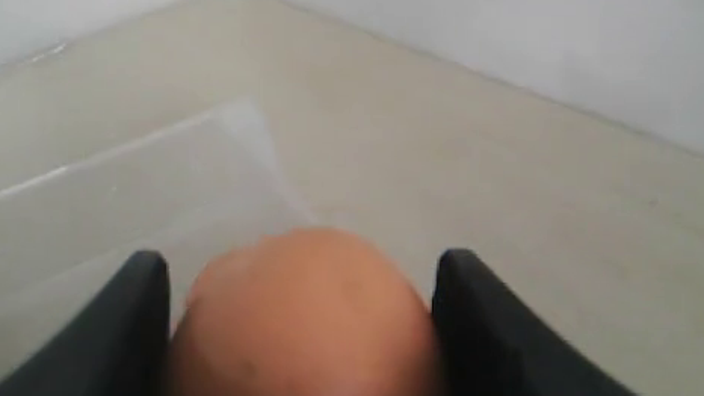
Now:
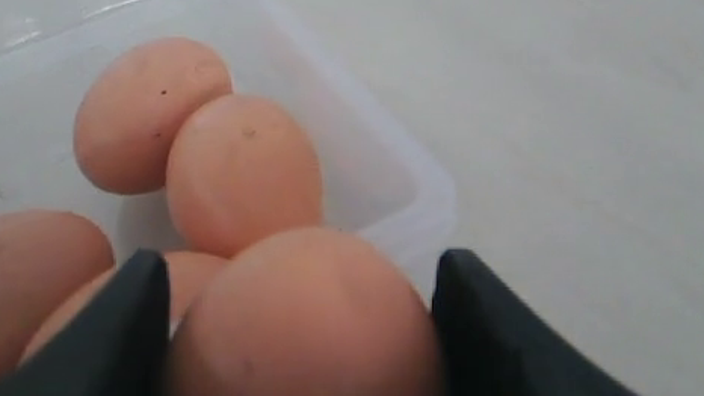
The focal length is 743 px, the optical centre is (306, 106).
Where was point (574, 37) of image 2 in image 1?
[540, 235]
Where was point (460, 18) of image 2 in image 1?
[455, 220]
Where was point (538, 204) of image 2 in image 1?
hidden
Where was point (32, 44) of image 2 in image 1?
[131, 248]
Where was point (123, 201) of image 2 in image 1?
hidden
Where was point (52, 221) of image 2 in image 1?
hidden
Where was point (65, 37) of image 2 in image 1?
[156, 241]
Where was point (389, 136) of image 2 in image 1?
hidden
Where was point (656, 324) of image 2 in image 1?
out of view
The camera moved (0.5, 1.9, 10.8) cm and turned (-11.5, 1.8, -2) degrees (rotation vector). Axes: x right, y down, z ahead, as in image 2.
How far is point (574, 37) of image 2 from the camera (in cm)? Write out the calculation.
In image 1: (540, 235)
Lens distortion: small
Corrected for the turn = (540, 235) rotated by (11.5, -1.8, 2) degrees = (509, 92)
Disparity in x = 509 − 574 = -65 px
Pixels from centre = 509 − 306 = 203 px
Depth = (focal length × move right − pixels from centre × move ahead) / disparity = (743 × 0.5 − 203 × 10.8) / (-65) = (371.5 − 2192.4) / (-65) = -1820.9 / (-65) = 28.0 cm
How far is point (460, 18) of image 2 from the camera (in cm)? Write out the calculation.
In image 1: (455, 220)
Lens distortion: small
Corrected for the turn = (455, 220) rotated by (11.5, -1.8, 2) degrees = (428, 74)
Disparity in y = 74 − 18 = 56 px
Pixels from centre = 74 − 106 = -32 px
Depth = (focal length × move down − pixels from centre × move ahead) / disparity = (743 × 1.9 − (-32) × 10.8) / 56 = (1411.7 − (-345.6)) / 56 = 1757.3 / 56 = 31.4 cm
